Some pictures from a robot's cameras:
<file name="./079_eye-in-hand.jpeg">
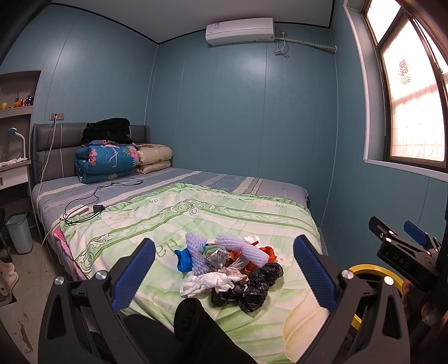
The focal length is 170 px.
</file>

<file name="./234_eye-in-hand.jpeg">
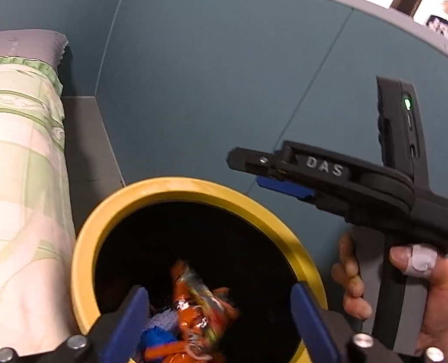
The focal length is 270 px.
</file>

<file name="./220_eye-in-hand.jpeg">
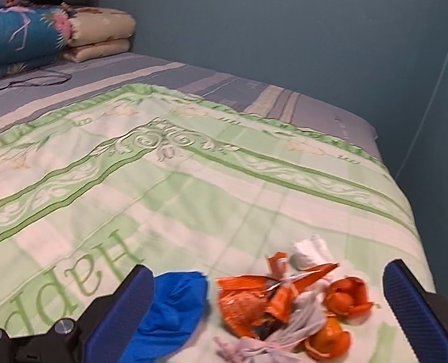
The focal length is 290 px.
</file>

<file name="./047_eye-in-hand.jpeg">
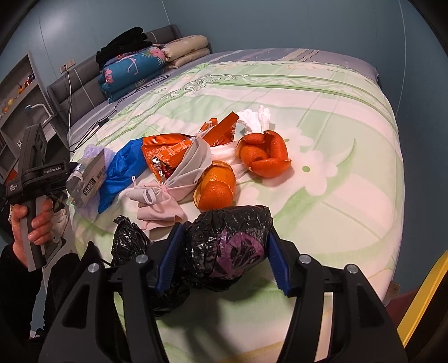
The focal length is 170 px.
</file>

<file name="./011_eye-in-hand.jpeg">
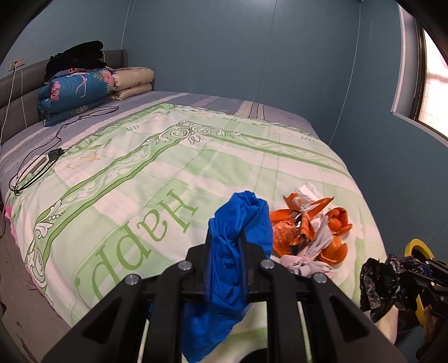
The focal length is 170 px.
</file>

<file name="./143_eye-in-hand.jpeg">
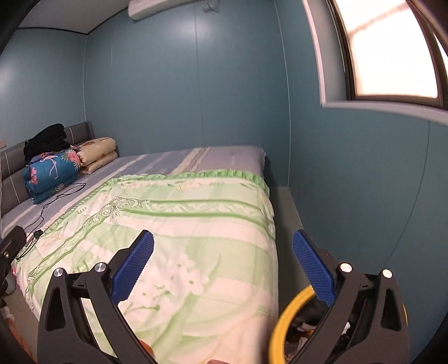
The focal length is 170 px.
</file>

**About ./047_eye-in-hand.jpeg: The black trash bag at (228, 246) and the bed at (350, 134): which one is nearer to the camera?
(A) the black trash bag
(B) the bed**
(A)

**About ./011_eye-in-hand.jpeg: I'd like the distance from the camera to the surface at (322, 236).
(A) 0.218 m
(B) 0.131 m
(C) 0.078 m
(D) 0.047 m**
(A)

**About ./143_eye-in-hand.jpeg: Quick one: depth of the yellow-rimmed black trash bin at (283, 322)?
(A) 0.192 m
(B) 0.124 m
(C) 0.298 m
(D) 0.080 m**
(A)

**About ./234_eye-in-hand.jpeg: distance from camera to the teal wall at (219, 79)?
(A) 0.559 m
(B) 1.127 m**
(A)

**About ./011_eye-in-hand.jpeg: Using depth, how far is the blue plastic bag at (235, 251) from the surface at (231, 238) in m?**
0.009 m

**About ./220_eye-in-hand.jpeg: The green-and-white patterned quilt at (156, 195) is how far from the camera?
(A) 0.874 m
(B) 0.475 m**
(B)

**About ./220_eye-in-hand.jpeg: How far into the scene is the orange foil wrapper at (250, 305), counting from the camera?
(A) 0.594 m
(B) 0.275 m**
(B)

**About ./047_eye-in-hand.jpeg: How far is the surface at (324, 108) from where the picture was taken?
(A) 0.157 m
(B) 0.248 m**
(B)

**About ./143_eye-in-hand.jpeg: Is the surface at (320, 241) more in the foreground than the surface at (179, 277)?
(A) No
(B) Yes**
(A)

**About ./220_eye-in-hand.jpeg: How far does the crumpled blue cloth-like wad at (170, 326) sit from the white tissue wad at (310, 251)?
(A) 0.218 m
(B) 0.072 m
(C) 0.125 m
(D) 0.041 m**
(A)

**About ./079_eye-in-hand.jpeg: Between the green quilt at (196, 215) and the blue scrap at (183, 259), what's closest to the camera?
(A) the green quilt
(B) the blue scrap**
(B)

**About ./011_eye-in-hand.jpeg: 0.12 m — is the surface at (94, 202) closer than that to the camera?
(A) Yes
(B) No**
(B)

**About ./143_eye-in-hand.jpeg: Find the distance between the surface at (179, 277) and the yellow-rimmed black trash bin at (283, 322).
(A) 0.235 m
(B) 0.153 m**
(A)

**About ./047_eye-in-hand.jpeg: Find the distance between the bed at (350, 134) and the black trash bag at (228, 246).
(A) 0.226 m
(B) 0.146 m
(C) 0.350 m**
(A)

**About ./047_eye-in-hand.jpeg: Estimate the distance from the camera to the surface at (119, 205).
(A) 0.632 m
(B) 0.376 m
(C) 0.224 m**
(C)

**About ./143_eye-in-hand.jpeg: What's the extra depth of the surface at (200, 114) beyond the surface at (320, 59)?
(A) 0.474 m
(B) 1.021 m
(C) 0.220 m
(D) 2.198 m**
(B)

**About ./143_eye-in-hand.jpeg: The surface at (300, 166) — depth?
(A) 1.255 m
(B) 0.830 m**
(A)

